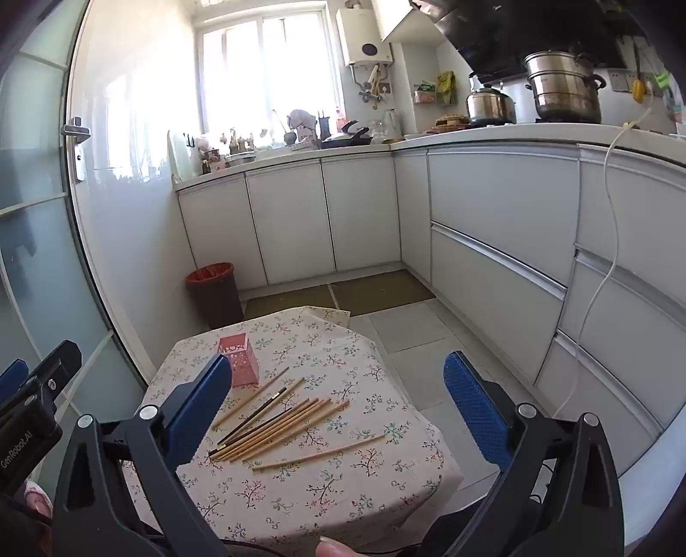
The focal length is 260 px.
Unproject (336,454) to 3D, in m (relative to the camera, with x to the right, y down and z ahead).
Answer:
(-0.004, 0.288, 0.379)

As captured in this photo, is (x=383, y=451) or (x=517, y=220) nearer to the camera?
(x=383, y=451)

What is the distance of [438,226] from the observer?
1036mm

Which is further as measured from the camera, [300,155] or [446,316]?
[300,155]

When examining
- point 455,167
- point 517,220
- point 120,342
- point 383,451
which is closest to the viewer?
point 383,451

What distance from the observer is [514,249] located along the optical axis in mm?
615

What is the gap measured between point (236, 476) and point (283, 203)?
48.85 inches

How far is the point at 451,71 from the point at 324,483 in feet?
6.699

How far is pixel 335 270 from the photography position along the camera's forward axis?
5.043 ft

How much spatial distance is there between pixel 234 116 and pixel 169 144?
76.1 centimetres

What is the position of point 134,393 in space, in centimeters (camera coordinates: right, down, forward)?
(-55.0, 29.9, 50.8)

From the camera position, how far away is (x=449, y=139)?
0.755 meters

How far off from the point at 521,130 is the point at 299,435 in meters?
0.818

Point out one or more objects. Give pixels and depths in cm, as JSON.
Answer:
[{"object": "holder", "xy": [240, 360], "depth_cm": 52.6}, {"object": "chopsticks", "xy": [277, 423], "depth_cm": 44.8}, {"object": "lone chopstick", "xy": [319, 451], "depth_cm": 38.6}]

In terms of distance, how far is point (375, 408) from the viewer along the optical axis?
45.8cm

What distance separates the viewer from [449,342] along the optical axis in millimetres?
967

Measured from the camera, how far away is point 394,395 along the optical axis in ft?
1.577

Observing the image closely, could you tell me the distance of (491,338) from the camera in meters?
0.796
